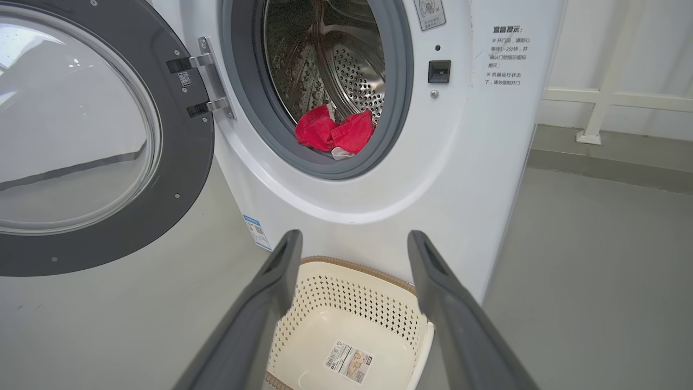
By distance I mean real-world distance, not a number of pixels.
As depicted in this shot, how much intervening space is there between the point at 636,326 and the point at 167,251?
1.193m

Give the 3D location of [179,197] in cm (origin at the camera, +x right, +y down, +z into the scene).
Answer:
(-32.5, 0.7, 51.2)

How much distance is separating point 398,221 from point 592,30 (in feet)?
3.119

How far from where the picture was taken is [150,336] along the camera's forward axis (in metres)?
0.590

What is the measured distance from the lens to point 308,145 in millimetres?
533

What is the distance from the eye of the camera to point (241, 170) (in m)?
0.587

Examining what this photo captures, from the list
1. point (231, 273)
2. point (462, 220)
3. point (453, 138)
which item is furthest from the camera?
point (231, 273)

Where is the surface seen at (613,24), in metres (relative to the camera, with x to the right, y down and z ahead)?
(0.798, -0.508, 0.743)

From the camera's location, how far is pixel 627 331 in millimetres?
460

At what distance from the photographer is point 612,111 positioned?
2.918 feet

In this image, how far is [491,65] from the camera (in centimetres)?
23.7

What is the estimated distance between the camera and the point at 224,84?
49.6 centimetres

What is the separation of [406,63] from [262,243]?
625 mm

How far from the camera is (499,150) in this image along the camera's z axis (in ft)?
0.891

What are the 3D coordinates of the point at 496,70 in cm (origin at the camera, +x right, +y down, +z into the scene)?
(13.6, -11.2, 23.7)

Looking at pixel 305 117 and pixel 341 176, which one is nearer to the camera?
pixel 341 176

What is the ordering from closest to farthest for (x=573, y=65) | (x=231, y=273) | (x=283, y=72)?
(x=283, y=72) → (x=231, y=273) → (x=573, y=65)

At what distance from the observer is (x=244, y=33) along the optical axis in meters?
0.441

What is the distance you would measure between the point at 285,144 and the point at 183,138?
18.4 centimetres

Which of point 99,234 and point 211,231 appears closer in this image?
point 99,234

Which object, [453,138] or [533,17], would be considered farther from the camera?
[453,138]

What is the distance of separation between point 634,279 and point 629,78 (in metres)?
0.670

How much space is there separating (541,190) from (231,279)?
3.147 ft
